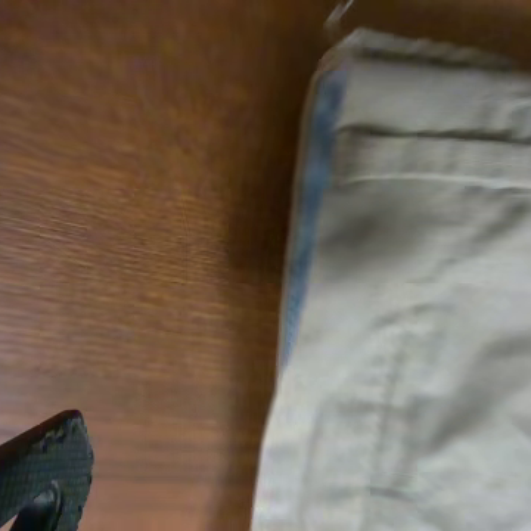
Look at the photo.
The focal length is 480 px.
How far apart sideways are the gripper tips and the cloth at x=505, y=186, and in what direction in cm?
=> 5.2 centimeters to the right.
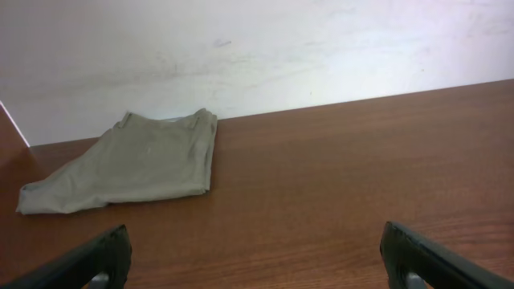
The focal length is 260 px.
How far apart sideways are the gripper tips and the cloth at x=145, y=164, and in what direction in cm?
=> 19.2 centimeters to the left.
